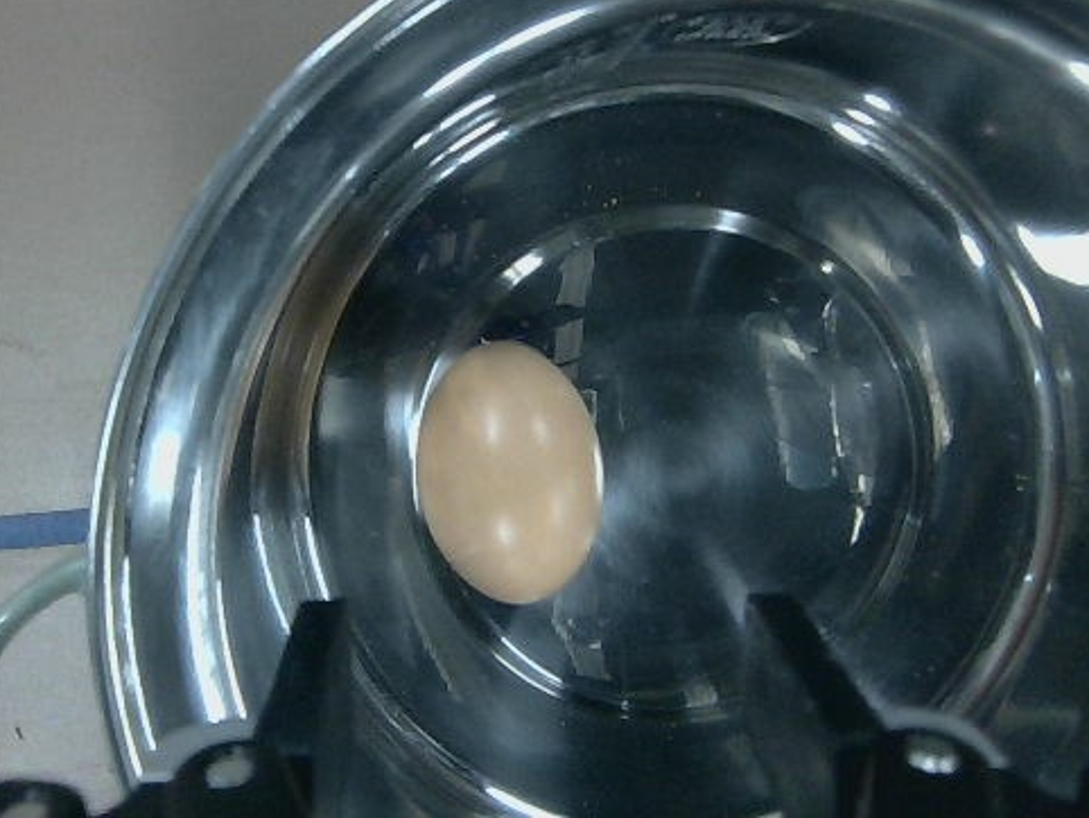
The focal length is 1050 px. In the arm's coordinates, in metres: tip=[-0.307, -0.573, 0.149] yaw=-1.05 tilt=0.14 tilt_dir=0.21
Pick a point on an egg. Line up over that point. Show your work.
Egg: pixel (509, 457)
Going straight down, the gripper lands at: (502, 532)
Gap right in the image ~ 0.002 m
Gap up in the image ~ 0.017 m
Image right, in the arm's axes = (cos(yaw), sin(yaw)) = (cos(-1.05), sin(-1.05)) = (0.498, -0.867)
Image up, in the arm's axes = (-sin(yaw), cos(yaw)) = (0.867, 0.498)
Move = gap right * image right + gap up * image up = 0.002 * (0.498, -0.867) + 0.017 * (0.867, 0.498) = (0.016, 0.007) m
New position = tip + move = (-0.307, -0.573) + (0.016, 0.007) = (-0.291, -0.566) m
Distance to move = sqrt(0.016**2 + 0.007**2) = 0.017 m
Lined up before moving (within 0.02 m)? 0.017 < 0.02, so yes
